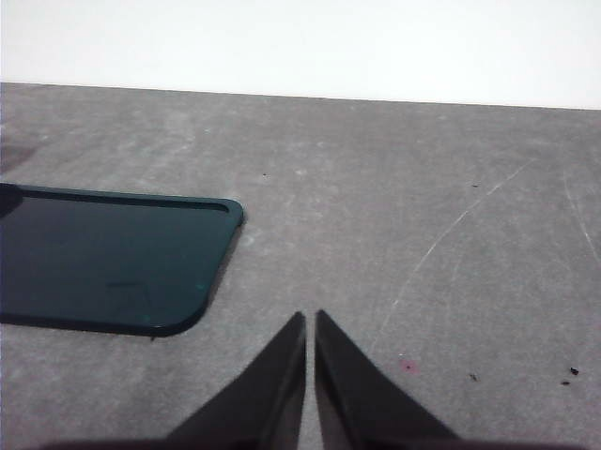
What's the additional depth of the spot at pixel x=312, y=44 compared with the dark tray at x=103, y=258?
about 313 millimetres
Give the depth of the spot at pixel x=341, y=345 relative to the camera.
about 98 millimetres
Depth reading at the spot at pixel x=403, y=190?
about 435 millimetres
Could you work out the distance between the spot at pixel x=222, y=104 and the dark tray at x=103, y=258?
about 391 millimetres
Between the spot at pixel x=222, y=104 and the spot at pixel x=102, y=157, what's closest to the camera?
the spot at pixel x=102, y=157
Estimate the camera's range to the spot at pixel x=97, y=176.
about 445 millimetres
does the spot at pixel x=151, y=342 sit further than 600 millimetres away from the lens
no
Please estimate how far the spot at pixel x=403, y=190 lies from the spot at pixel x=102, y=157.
about 338 millimetres
